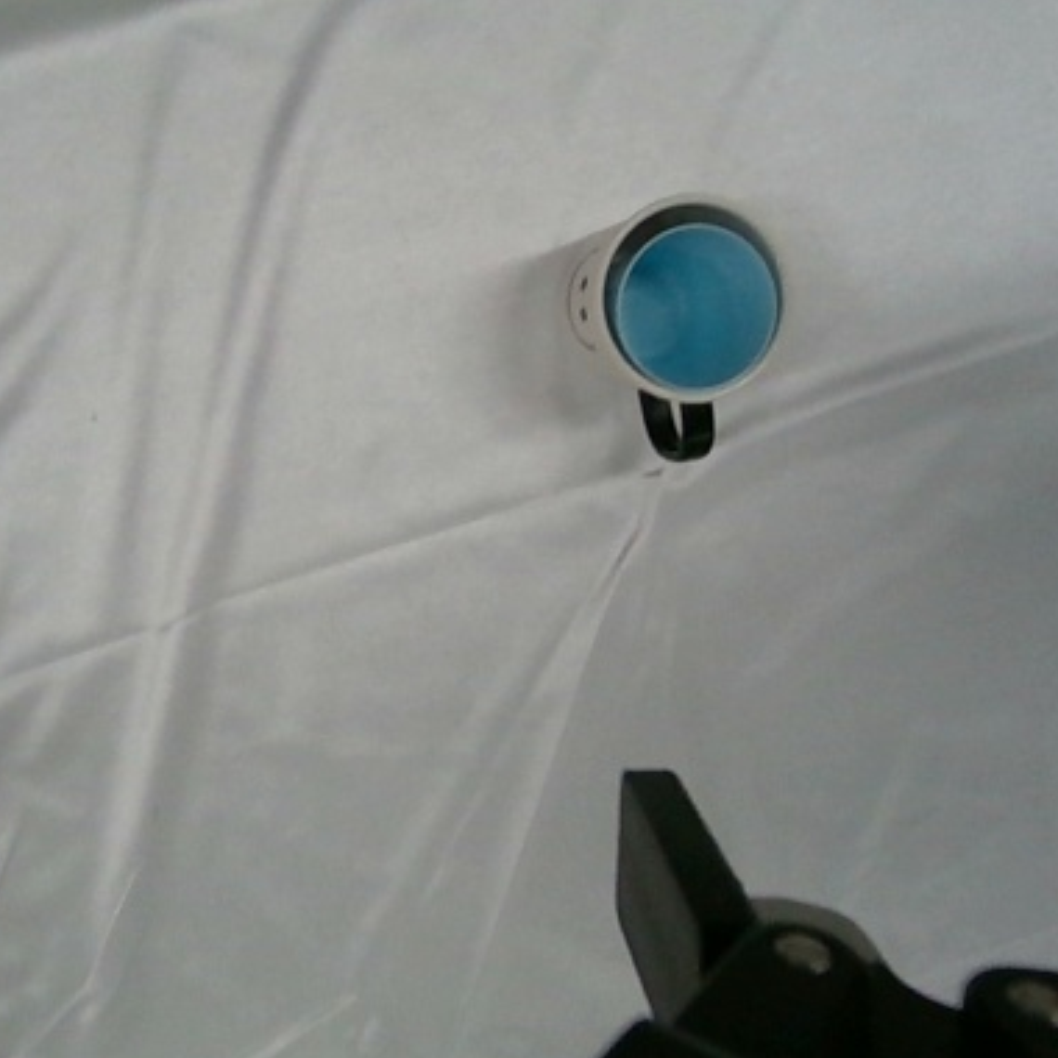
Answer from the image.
Judging by the image, how wide do you think the cup at (677, 299) is? A rough figure will do. Reply in plain English.
Answer:
Around 0.09m, I'd say.
How far is the cup at (677, 299) from where the picture was taken? A rough figure will do. Reply in plain English.
Answer:
The cup at (677, 299) sits about 0.56m away.
Say the depth of the cloth at (162, 455). A rough figure will do. Reply in plain English.
Answer:
I'd say 0.56m.
